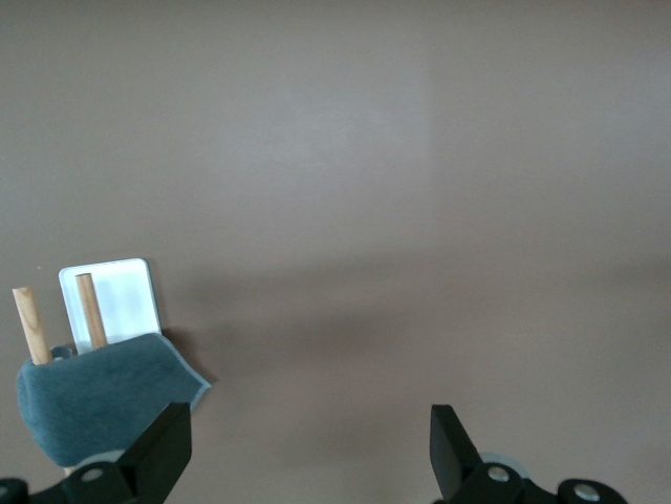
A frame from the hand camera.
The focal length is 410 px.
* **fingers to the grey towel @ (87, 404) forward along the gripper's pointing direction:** 24 cm
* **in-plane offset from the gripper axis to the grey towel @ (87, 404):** 25 cm to the left and 11 cm down
